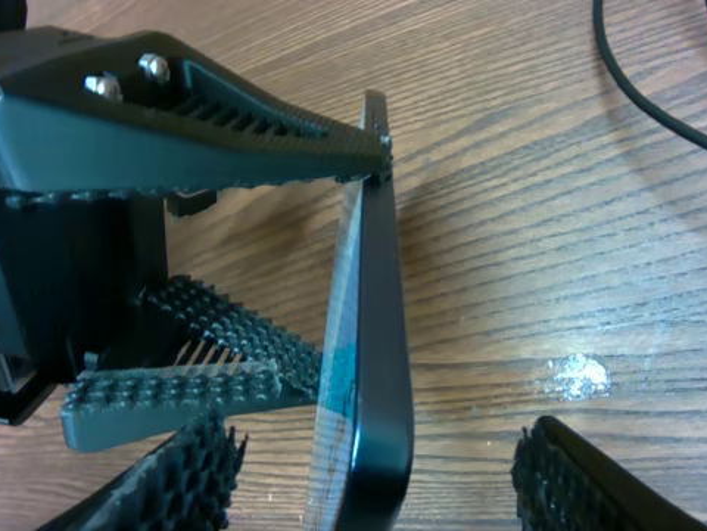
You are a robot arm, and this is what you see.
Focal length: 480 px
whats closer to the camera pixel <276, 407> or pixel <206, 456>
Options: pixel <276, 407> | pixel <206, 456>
pixel <206, 456>
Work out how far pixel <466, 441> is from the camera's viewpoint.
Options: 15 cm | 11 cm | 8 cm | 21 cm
21 cm
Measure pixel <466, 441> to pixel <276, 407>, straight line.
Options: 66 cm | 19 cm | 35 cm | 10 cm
10 cm
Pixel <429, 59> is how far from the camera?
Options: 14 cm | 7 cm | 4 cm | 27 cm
27 cm
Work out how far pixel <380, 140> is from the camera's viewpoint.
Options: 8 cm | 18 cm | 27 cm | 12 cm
12 cm
